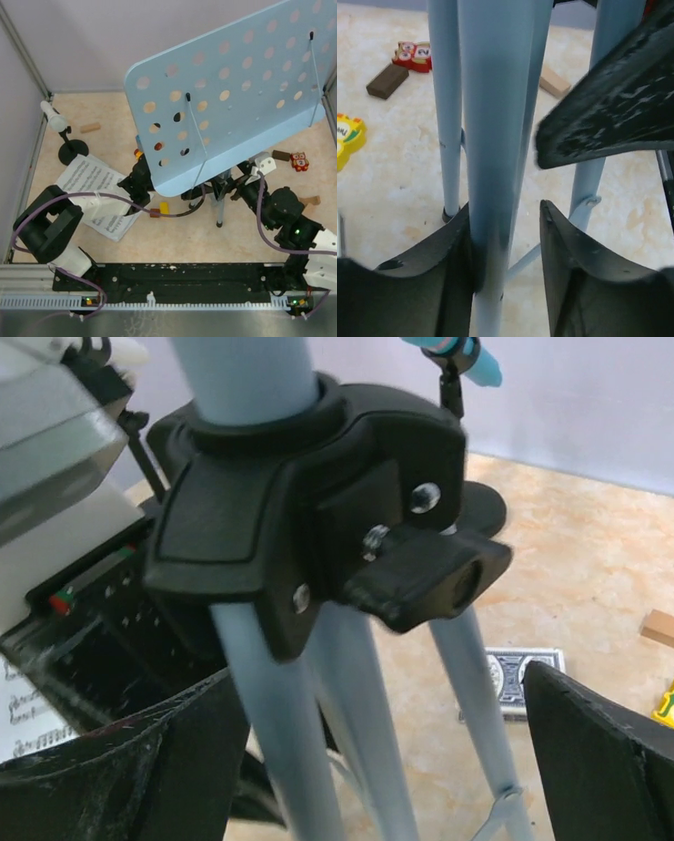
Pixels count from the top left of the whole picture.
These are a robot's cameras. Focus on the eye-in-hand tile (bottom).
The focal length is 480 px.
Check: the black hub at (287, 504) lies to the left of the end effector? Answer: yes
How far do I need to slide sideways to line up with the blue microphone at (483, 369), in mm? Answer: right: 87 millimeters
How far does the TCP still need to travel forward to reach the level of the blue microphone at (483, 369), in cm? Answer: approx. 41.5 centimeters
